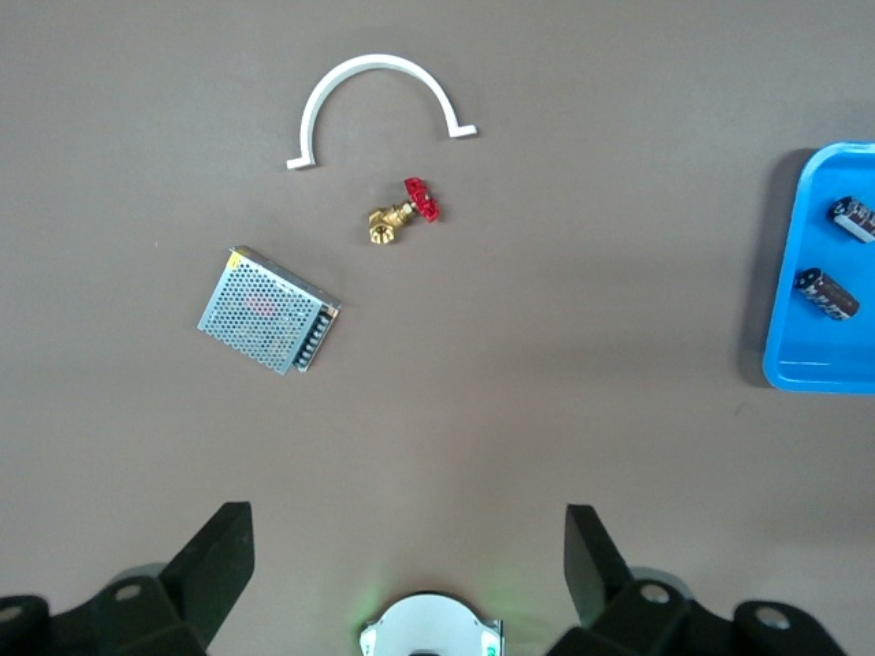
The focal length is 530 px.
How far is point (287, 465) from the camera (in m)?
0.67
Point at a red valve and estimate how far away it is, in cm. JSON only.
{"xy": [427, 205], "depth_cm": 53.7}
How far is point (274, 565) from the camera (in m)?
0.70
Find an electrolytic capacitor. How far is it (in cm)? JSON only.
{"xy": [818, 287], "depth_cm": 55.9}
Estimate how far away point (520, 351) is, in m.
0.62
